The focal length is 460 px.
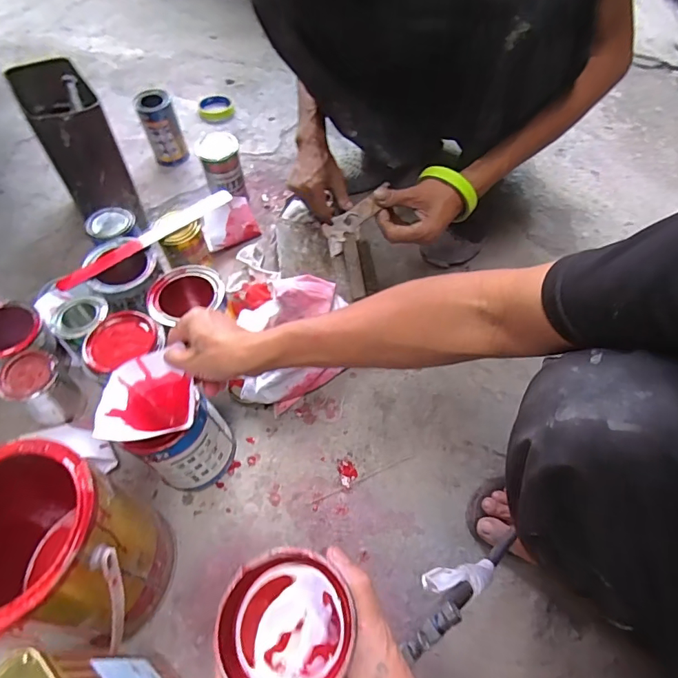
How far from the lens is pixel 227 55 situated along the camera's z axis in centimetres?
121.2

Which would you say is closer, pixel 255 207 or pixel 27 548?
pixel 27 548

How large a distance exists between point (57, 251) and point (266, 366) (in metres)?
0.617

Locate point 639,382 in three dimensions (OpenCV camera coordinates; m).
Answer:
(0.177, 0.025, 0.266)

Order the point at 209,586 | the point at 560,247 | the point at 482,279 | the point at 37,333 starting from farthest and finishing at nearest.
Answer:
the point at 560,247 > the point at 37,333 > the point at 209,586 > the point at 482,279

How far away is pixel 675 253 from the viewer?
244 millimetres

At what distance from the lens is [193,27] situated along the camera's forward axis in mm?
1302

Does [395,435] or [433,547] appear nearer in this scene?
[433,547]

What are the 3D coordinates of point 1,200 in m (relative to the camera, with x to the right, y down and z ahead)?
(-0.662, -0.274, 0.915)

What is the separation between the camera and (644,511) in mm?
259

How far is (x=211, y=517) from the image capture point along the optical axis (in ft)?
1.967

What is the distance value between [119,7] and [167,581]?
5.015 feet

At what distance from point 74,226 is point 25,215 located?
0.106 metres

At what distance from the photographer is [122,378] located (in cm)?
55.2

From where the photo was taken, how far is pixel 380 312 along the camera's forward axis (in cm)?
41.1

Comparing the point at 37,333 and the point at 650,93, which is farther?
the point at 650,93

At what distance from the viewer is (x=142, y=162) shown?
0.989 meters

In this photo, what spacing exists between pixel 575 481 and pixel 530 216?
757mm

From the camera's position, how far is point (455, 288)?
38.5 centimetres

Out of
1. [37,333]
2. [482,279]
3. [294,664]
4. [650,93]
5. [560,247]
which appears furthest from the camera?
[650,93]

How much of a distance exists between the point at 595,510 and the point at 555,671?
0.377 meters

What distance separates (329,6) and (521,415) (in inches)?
23.75

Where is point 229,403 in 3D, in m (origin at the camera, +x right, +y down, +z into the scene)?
(-0.162, 0.096, 0.693)
